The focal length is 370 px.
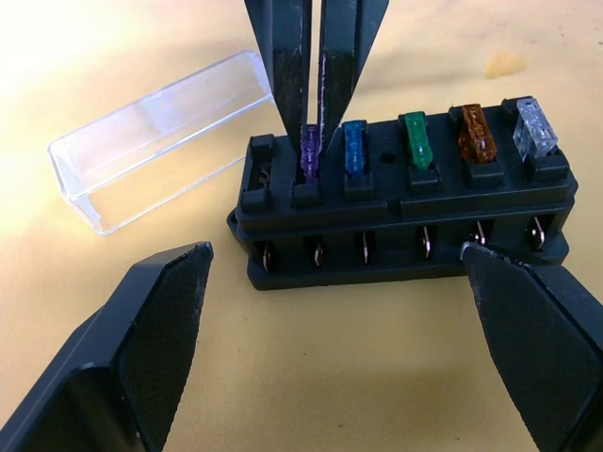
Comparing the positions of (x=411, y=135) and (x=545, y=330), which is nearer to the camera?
(x=545, y=330)

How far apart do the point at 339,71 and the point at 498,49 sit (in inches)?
4.88

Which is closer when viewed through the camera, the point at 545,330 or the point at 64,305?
the point at 545,330

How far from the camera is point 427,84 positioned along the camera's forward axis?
0.167 m

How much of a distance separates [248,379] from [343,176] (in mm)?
65

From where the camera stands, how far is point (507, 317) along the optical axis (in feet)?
0.258

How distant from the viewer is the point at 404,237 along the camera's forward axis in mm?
108

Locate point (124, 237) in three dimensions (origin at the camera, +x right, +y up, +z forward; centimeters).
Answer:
(-6.9, -0.6, 14.6)

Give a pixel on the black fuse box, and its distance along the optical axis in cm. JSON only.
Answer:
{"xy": [406, 221], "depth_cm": 10.4}

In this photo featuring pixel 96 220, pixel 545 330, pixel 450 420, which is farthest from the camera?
pixel 96 220

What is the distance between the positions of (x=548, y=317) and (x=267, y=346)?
0.075 m

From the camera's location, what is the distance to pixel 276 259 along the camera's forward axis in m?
0.119

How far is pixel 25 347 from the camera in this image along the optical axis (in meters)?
0.126

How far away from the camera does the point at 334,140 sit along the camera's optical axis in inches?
4.57

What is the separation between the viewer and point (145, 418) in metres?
0.063

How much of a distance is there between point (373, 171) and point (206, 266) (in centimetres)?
5.4

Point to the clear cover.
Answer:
(160, 137)

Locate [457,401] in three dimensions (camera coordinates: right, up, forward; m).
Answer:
(0.040, -0.045, 0.091)

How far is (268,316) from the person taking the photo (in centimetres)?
11.8
